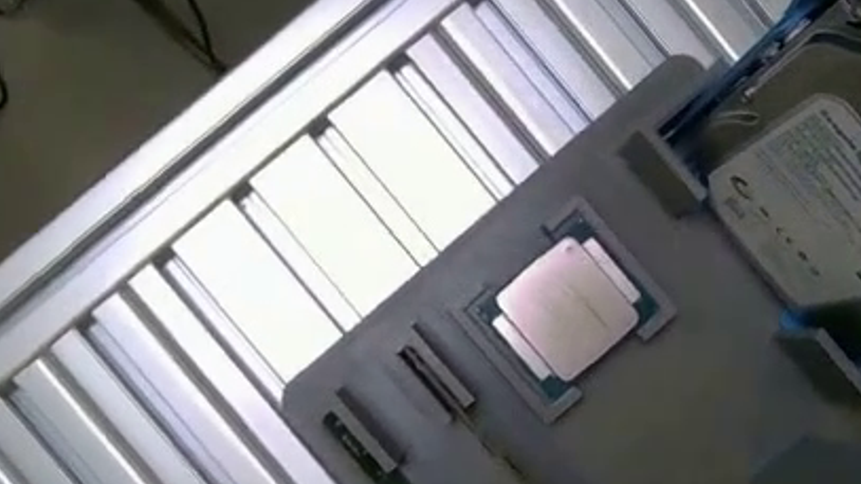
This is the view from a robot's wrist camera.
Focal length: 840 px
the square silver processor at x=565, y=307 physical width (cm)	4.9
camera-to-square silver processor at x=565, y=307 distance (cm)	30.5
